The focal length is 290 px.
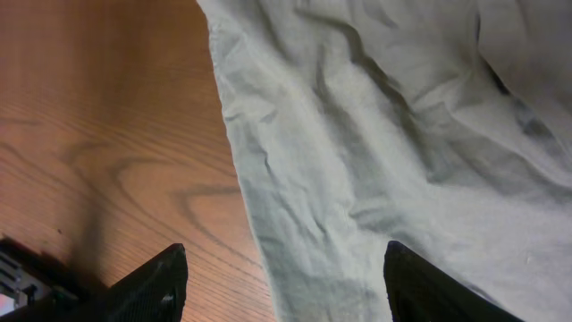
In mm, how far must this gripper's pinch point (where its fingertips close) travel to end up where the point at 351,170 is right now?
166

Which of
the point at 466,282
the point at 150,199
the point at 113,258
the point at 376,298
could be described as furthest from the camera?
the point at 113,258

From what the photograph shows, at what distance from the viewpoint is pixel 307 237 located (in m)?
0.267

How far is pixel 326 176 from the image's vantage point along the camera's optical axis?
257 millimetres

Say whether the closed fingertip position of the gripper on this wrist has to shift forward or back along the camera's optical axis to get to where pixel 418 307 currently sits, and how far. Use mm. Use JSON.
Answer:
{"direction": "back", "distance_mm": 20}

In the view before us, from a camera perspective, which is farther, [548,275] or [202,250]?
[202,250]

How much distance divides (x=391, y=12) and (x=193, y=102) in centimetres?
20.6

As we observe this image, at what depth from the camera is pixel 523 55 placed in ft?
0.652

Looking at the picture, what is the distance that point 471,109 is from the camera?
0.212m

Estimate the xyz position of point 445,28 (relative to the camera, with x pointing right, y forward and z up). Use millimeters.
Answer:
(122, 216, 99)

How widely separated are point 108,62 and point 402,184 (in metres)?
0.364

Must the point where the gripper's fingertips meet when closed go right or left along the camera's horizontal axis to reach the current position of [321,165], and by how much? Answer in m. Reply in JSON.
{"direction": "right", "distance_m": 0.034}

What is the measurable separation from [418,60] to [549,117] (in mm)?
94

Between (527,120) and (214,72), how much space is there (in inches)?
10.52

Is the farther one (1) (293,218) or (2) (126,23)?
(2) (126,23)

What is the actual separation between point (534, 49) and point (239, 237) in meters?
0.284

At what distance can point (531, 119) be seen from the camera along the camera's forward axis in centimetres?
19.9

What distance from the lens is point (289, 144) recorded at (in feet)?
0.883

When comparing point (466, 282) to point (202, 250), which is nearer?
point (466, 282)

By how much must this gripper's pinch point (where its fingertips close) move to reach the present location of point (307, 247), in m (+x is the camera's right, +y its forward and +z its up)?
(0.023, 0.172, -0.046)

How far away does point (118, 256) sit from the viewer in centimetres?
36.7

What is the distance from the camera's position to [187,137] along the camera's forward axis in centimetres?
31.4

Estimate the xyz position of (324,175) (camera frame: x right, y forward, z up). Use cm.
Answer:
(3.7, 25.7, -1.4)

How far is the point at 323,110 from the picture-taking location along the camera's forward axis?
0.836 ft

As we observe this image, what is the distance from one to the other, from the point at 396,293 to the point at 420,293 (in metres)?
0.016

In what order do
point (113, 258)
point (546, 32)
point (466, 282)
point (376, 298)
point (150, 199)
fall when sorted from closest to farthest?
point (546, 32) < point (466, 282) < point (376, 298) < point (150, 199) < point (113, 258)

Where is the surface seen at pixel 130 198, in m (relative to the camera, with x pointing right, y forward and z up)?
(-0.188, 0.353, -0.047)
